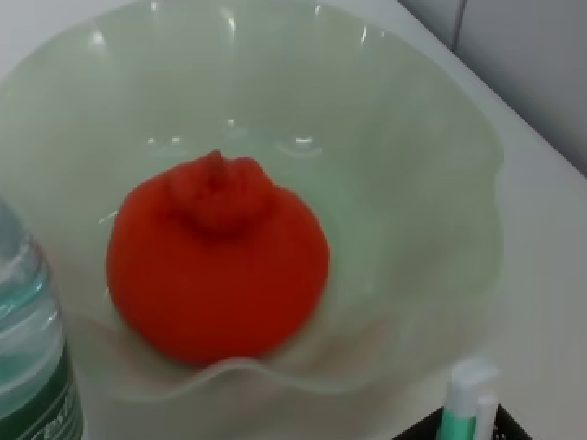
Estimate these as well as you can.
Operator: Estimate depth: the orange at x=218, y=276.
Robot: 14.4 inches
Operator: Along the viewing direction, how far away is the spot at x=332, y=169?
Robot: 18.2 inches
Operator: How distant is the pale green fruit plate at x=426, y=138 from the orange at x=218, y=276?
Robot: 4.9 inches
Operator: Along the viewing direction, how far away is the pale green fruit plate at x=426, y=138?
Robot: 17.2 inches
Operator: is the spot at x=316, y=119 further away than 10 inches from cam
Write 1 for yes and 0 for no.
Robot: 1
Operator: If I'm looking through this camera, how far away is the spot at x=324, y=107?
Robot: 18.3 inches
